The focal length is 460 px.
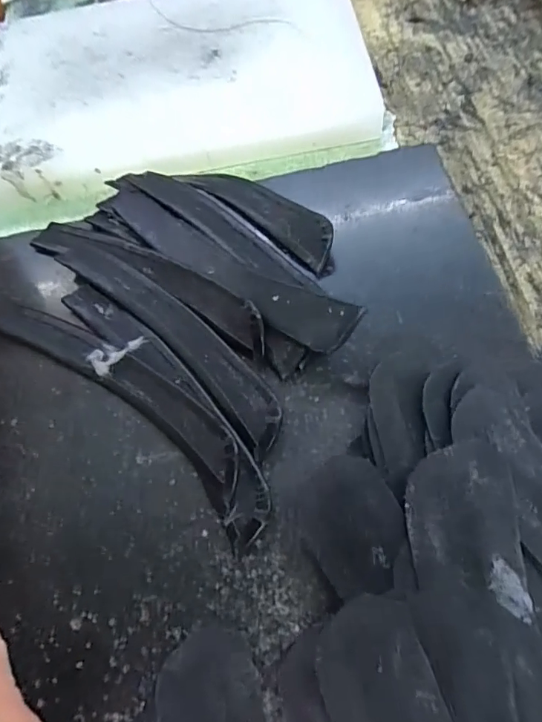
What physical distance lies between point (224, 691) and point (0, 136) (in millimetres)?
375

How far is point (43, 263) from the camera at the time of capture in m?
0.272

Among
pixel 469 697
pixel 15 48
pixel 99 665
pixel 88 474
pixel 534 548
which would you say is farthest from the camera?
pixel 15 48

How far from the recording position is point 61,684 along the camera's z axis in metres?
0.173

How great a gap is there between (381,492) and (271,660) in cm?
7.4

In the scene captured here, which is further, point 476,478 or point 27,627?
point 27,627

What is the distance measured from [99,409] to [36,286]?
0.283 ft

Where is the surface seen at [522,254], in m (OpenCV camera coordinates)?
(0.146, -0.061, 0.264)

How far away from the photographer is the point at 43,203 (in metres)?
0.346

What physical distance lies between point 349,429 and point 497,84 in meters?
0.289

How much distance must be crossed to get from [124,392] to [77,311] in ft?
0.190

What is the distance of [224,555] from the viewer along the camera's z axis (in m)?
0.185

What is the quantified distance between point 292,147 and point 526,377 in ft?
0.721

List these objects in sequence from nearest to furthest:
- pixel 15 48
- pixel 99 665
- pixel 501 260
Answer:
pixel 99 665 → pixel 501 260 → pixel 15 48

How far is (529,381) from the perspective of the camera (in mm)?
190

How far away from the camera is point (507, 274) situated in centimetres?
25.8

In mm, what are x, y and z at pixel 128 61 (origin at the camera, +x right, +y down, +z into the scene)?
(-107, -227, 370)

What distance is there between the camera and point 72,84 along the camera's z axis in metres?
0.373

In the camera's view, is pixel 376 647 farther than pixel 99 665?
No

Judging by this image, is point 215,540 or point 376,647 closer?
point 376,647

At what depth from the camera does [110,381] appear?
0.227 meters

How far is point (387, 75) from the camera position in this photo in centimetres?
35.3

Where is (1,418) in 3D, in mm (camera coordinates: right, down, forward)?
(-129, 28, 230)
